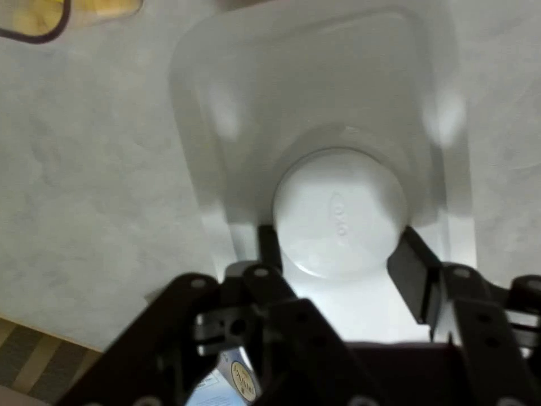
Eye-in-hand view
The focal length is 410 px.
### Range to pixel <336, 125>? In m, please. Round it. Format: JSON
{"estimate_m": 0.16}

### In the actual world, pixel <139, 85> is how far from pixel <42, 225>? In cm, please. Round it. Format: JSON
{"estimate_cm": 20}

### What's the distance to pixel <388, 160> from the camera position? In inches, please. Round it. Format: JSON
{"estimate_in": 7}

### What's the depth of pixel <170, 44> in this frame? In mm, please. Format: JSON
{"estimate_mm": 356}

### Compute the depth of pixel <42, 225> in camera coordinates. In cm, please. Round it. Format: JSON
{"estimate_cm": 44}

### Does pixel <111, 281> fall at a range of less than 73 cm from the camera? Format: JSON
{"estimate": true}

